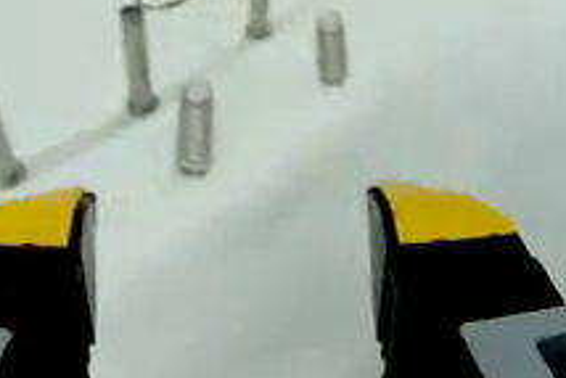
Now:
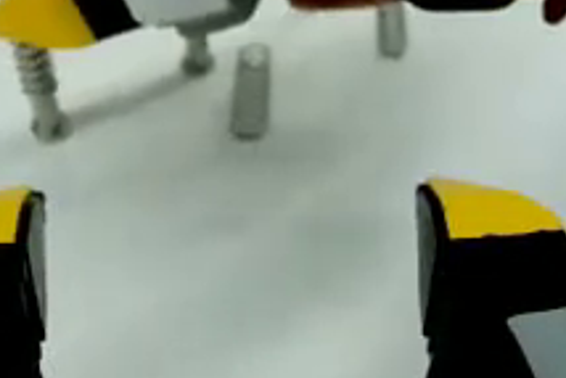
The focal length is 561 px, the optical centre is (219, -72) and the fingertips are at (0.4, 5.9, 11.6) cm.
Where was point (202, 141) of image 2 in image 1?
[153, 179]
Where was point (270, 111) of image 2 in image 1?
[215, 146]
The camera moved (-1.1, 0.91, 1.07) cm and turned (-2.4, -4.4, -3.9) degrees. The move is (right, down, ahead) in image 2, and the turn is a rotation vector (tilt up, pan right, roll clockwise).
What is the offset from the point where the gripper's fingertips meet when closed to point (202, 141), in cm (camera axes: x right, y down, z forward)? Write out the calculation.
Same point in image 1: (153, 179)
Lens distortion: too large to triangulate
Depth by eye ≈ 22.6 cm
Right of the camera ≈ -0.7 cm
Down from the camera ≈ 9.0 cm
From the fingertips = (right, down, depth) − fingertips = (-0.7, 9.0, 22.6) − (0.4, 5.9, 11.6) = (-1.1, 3.1, 11.0) cm
If I closed now, would that point be between the fingertips? no
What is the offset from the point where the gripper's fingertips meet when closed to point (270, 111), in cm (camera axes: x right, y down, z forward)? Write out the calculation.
Same point in image 1: (215, 146)
Lens distortion: too large to triangulate
Depth by eye ≈ 24.5 cm
Right of the camera ≈ 2.3 cm
Down from the camera ≈ 8.3 cm
From the fingertips = (right, down, depth) − fingertips = (2.3, 8.3, 24.5) − (0.4, 5.9, 11.6) = (1.9, 2.4, 12.9) cm
If I closed now, would that point be between the fingertips? no
